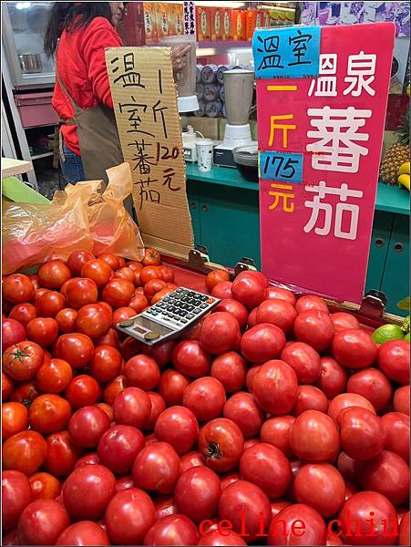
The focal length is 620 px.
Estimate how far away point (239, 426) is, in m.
0.894
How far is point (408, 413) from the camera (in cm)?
86.2
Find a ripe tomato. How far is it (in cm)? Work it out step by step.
Pixel: (88, 491)
Opposite edges: (73, 517), (104, 467)
Size in the image = √((104 - 73)² + (517 - 467)²) = 59 px
Physical size ≈ 7.8 cm
Distance = focal length × physical size / size in the image = 620 × 7.8 / 59 = 82.0 cm
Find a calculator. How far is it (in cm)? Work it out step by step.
Pixel: (168, 316)
Opposite edges: (125, 334), (218, 298)
Size in the image = √((218 - 125)² + (334 - 298)²) = 100 px
Physical size ≈ 16.8 cm
Distance = focal length × physical size / size in the image = 620 × 16.8 / 100 = 104.2 cm
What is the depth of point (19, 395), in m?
0.956
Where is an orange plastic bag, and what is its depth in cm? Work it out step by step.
Pixel: (115, 217)
Opposite edges: (111, 168), (118, 255)
Size in the image = √((118 - 111)² + (255 - 168)²) = 87 px
Physical size ≈ 18.8 cm
Distance = focal length × physical size / size in the image = 620 × 18.8 / 87 = 134.0 cm
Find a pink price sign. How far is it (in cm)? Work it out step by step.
Pixel: (322, 151)
Opposite edges: (313, 291), (324, 28)
Size in the image = √((324 - 313)² + (291 - 28)²) = 263 px
Physical size ≈ 45.7 cm
Distance = focal length × physical size / size in the image = 620 × 45.7 / 263 = 107.7 cm
